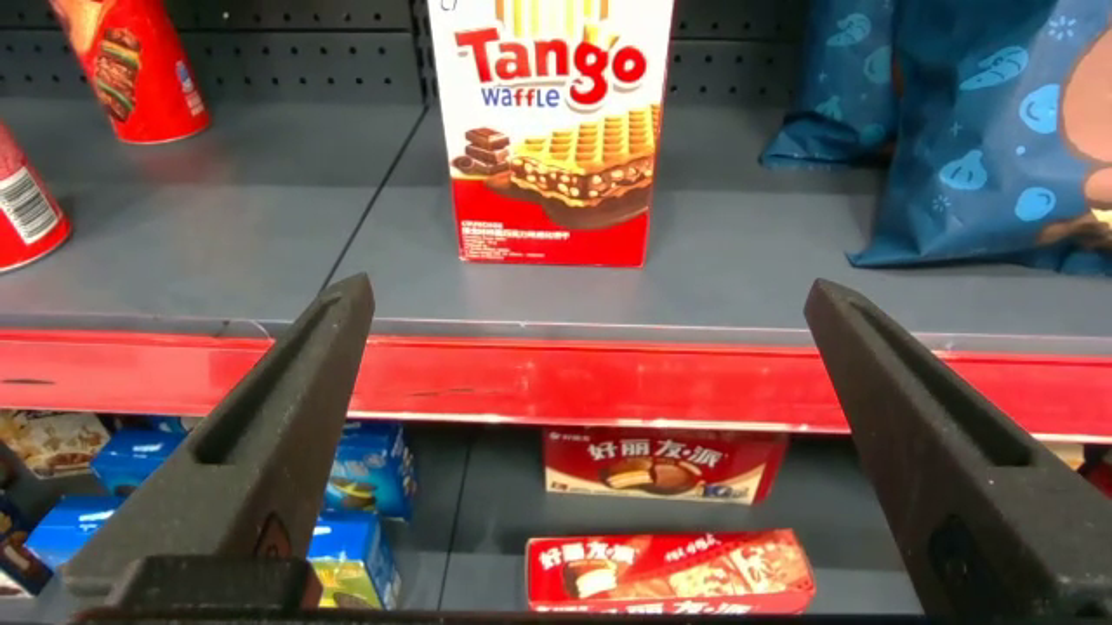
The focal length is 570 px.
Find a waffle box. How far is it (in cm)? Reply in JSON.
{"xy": [549, 63], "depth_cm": 25.5}
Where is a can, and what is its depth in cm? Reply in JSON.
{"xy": [125, 42], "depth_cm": 40.6}
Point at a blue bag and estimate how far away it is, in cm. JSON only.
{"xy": [840, 120], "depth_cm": 39.1}
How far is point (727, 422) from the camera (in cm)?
28.0
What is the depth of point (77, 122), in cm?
48.1
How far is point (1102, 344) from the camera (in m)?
0.263
